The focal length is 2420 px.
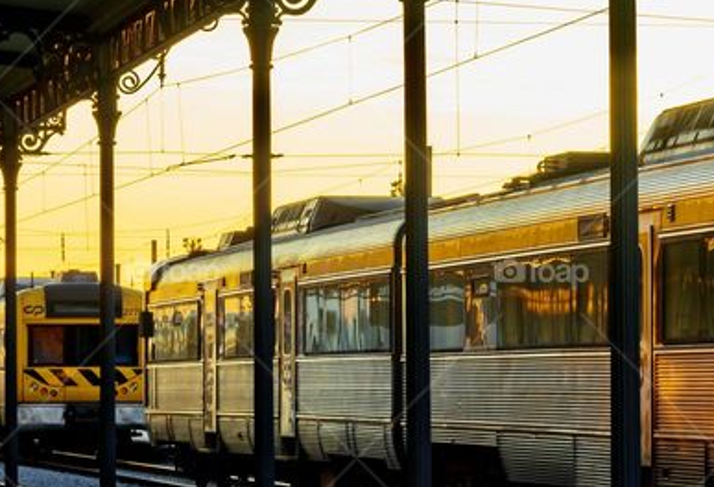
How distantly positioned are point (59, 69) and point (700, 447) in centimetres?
655

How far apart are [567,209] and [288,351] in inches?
338

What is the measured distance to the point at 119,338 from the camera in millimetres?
47870

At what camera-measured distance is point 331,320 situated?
27.5m

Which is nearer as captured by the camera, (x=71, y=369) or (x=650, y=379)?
(x=650, y=379)

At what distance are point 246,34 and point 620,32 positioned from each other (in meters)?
5.58

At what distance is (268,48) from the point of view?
1488 centimetres

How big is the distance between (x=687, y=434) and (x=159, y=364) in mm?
19081

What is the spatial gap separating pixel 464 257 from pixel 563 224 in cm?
273

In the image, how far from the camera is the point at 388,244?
25.5 meters

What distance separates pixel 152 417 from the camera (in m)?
37.1

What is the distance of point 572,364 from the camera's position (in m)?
20.7

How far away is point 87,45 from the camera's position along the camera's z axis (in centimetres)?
1988

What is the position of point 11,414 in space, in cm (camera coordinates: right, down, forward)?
(-329, 163, 2333)

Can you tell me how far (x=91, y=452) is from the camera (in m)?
52.7

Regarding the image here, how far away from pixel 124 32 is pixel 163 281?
725 inches

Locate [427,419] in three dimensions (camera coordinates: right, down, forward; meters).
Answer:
(0.36, 0.90, 12.31)

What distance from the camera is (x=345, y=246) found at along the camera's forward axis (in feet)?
89.5

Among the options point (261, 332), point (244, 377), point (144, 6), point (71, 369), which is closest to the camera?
point (261, 332)

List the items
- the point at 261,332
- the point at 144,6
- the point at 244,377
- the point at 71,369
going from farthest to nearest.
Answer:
the point at 71,369
the point at 244,377
the point at 144,6
the point at 261,332

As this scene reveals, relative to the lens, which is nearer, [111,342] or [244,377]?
[111,342]

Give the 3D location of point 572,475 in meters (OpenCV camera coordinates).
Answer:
(1.84, 1.97, 20.54)

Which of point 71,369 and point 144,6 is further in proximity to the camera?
point 71,369
